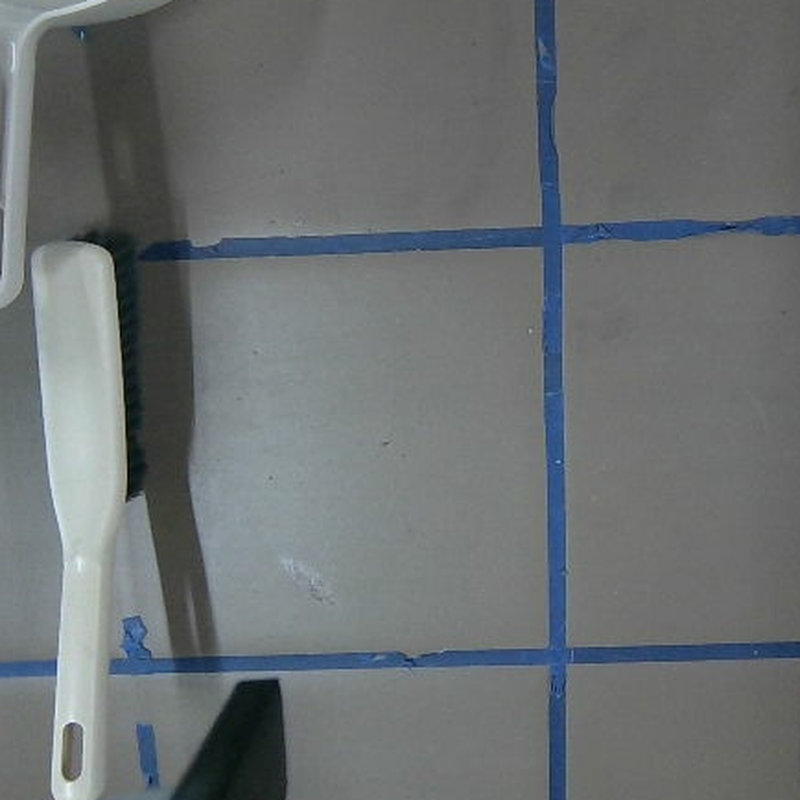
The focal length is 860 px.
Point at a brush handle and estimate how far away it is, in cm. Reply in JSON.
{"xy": [83, 657], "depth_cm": 41.9}
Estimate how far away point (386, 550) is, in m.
0.486
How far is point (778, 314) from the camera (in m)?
0.454
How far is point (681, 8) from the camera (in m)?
0.426
